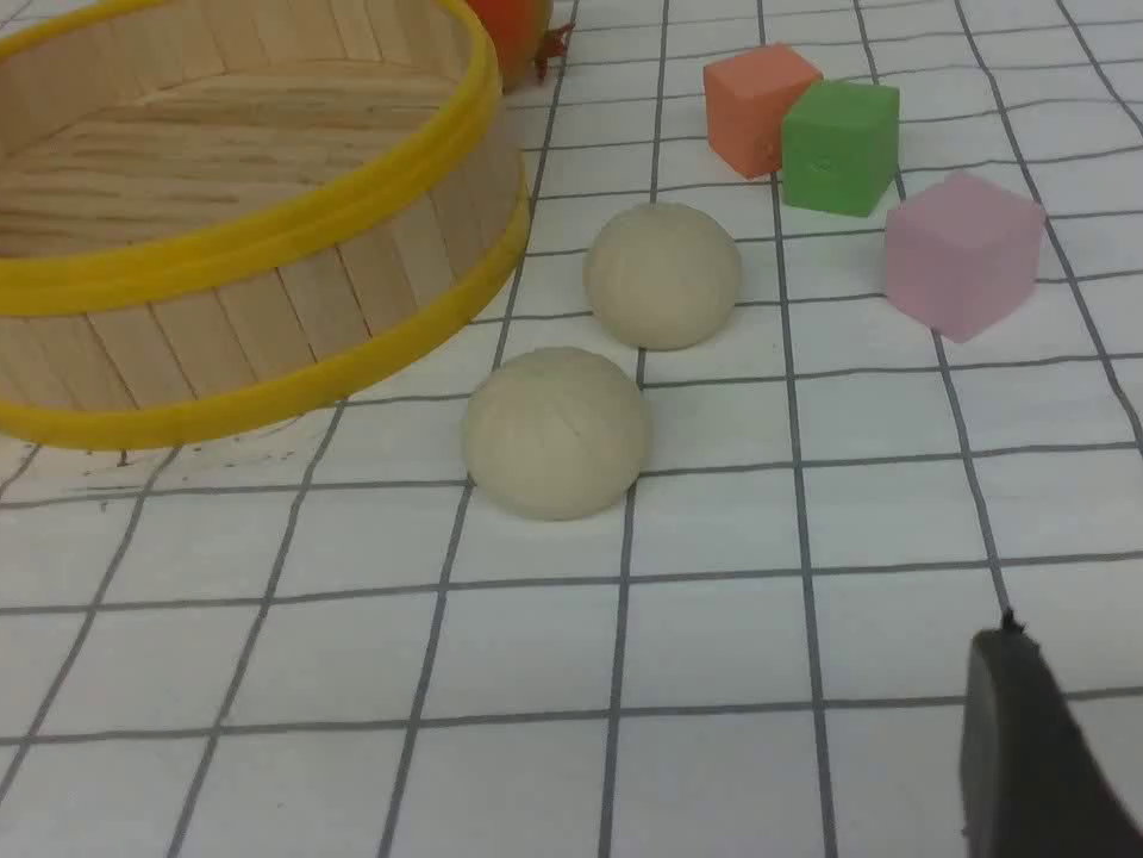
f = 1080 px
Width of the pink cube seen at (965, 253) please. My estimate is 5.2 cm.
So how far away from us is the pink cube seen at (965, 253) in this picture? Roughly 32.1 cm from the viewpoint.
